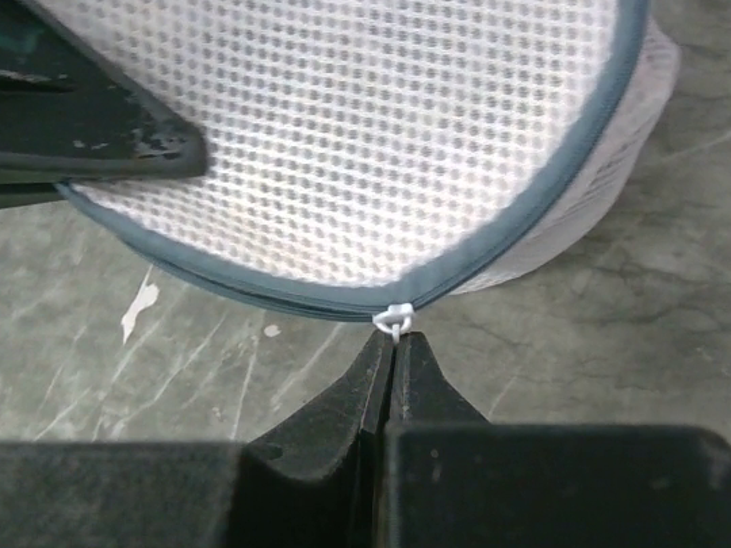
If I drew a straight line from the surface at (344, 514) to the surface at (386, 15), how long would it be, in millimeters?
My estimate is 135 mm.
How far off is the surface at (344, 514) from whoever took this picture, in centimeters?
5.1 cm, roughly.
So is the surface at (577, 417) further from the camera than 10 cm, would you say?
Yes.
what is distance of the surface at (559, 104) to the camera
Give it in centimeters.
It's 13.6 cm away.
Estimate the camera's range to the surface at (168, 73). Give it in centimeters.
16.6 cm.
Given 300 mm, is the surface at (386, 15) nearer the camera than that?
Yes.
